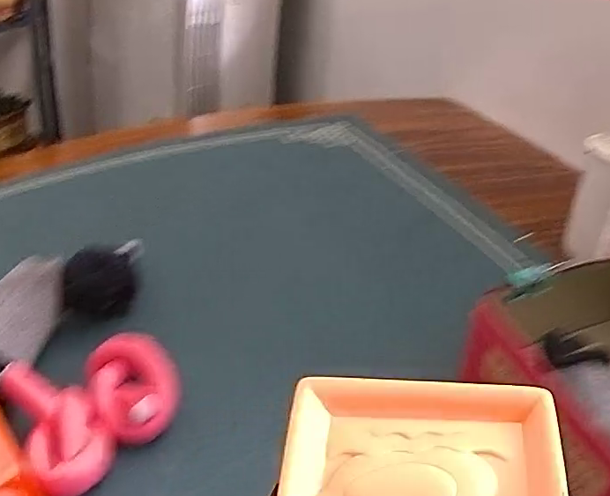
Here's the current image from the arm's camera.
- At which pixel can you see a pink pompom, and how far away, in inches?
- not in the image
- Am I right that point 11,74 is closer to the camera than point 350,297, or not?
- no
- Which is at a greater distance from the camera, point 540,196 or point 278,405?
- point 540,196
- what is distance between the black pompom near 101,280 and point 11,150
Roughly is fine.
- 53 inches
